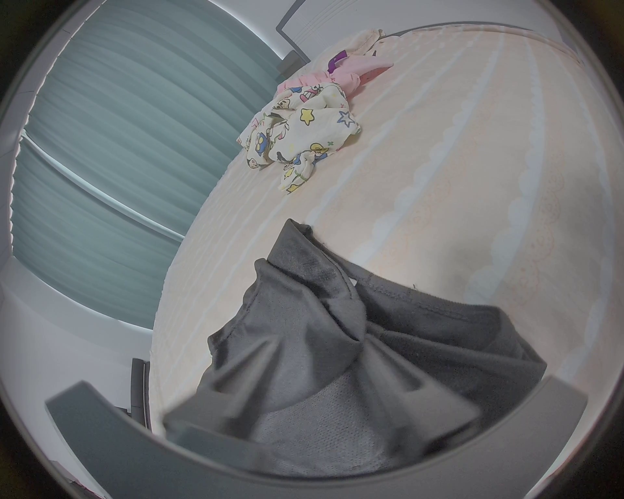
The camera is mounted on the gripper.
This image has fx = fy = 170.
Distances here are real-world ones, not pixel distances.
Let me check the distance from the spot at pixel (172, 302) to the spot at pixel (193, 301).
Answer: 365 millimetres
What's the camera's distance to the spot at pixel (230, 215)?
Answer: 399 millimetres
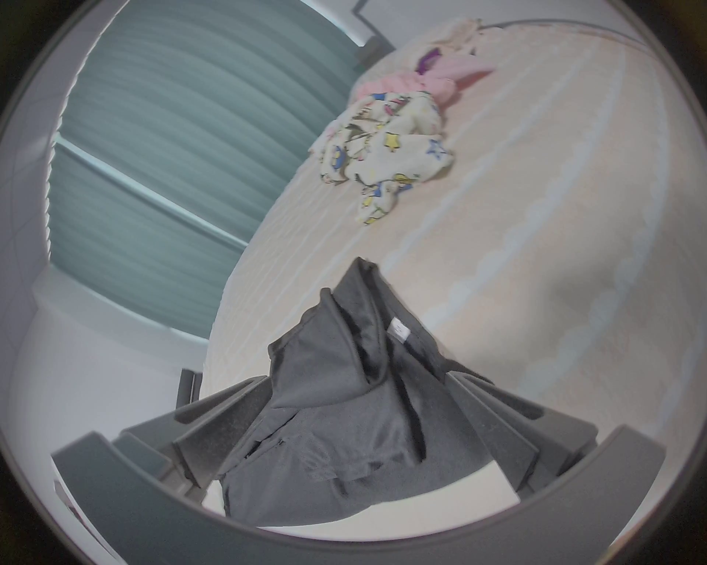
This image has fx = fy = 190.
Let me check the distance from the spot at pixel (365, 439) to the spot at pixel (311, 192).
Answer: 583 millimetres
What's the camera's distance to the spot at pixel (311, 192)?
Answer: 534 millimetres
